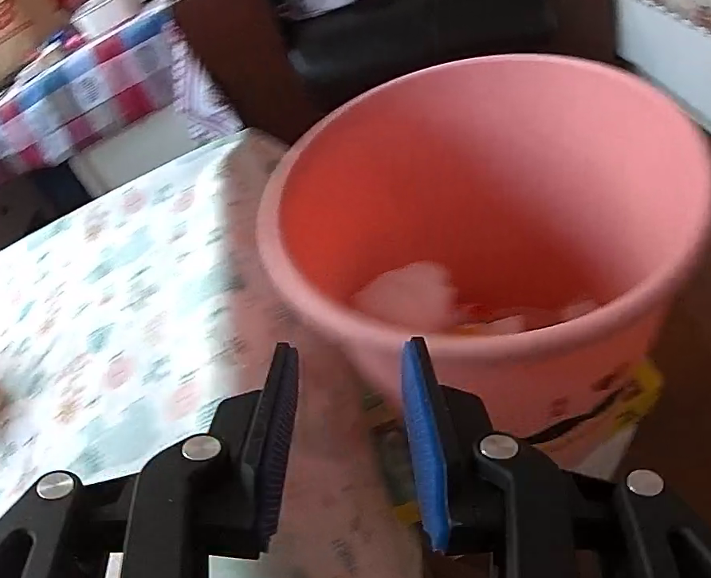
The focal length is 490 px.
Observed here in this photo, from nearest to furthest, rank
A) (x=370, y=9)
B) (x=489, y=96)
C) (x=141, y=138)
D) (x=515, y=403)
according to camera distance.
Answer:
(x=515, y=403), (x=489, y=96), (x=370, y=9), (x=141, y=138)

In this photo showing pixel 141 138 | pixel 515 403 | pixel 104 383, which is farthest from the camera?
pixel 141 138

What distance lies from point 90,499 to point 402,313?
240 mm

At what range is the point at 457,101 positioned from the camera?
0.300 metres

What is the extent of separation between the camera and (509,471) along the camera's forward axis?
0.250ft

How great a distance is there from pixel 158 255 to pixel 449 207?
0.208 m

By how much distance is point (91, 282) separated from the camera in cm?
32.9

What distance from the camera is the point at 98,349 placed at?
0.279 m

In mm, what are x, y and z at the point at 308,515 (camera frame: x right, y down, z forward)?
(-21, 105, 210)

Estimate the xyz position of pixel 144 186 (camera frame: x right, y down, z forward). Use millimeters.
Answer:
(-176, -82, 377)

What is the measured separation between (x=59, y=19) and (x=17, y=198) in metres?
0.634

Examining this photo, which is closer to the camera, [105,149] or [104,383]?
[104,383]

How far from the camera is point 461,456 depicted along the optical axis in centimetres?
8.3

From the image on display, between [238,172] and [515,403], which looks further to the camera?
[238,172]

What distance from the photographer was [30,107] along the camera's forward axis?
0.866 meters

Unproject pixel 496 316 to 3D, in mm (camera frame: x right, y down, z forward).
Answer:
(119, 25, 402)

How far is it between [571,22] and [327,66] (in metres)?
0.551

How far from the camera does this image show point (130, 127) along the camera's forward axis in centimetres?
98.2

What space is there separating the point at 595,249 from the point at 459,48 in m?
0.711

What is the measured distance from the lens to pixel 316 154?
281 millimetres

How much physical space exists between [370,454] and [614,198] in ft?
0.822

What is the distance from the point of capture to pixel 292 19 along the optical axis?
3.035 feet

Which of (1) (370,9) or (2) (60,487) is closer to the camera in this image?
(2) (60,487)
